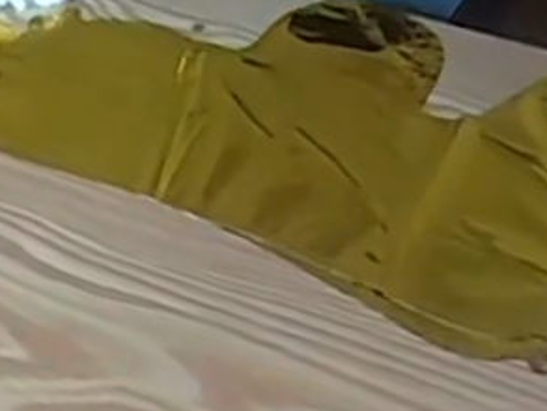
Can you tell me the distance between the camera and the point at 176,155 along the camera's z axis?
0.603 meters

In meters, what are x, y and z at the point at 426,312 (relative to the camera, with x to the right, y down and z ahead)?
(0.070, 0.049, 0.524)

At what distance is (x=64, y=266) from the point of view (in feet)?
1.815

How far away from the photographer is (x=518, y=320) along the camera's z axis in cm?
51.8

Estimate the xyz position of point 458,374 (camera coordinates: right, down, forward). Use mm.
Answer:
(80, 73, 498)

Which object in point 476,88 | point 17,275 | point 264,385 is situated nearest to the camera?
point 264,385

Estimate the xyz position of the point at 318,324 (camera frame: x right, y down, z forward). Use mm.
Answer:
(20, 53, 523)

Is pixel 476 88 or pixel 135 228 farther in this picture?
pixel 476 88

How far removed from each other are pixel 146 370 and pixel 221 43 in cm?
24.4

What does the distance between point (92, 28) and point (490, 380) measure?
338 mm

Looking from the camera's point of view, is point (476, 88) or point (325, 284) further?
point (476, 88)

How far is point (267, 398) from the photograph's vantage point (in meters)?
0.495

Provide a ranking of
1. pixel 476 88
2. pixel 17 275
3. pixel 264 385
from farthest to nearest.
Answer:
1. pixel 476 88
2. pixel 17 275
3. pixel 264 385

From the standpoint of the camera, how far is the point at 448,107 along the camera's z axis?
62.7 cm

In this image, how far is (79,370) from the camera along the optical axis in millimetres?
510

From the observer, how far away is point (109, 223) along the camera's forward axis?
571mm

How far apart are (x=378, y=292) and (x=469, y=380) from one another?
0.061 metres

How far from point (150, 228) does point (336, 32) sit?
192 mm

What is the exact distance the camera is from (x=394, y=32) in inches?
26.88

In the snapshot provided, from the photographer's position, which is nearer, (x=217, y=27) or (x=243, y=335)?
(x=243, y=335)

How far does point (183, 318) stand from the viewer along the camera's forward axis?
20.73 inches

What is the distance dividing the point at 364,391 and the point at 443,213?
0.109 meters

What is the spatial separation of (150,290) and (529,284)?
0.175 meters
